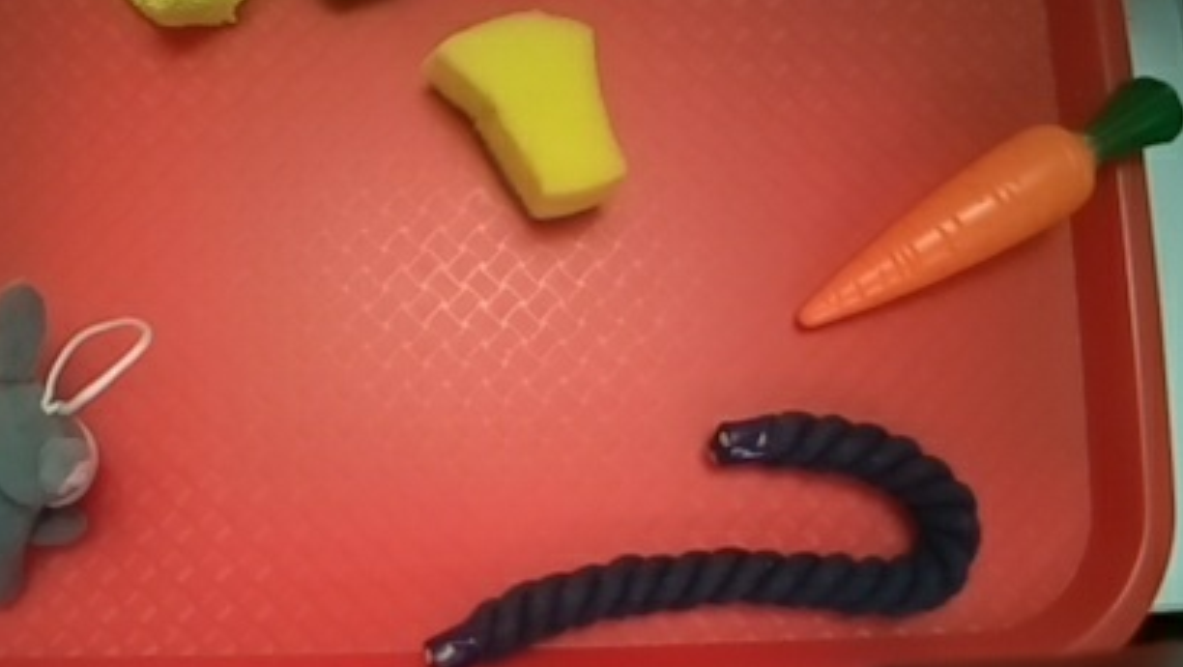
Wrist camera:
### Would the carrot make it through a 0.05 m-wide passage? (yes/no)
Yes.

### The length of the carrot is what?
Roughly 0.139 m.

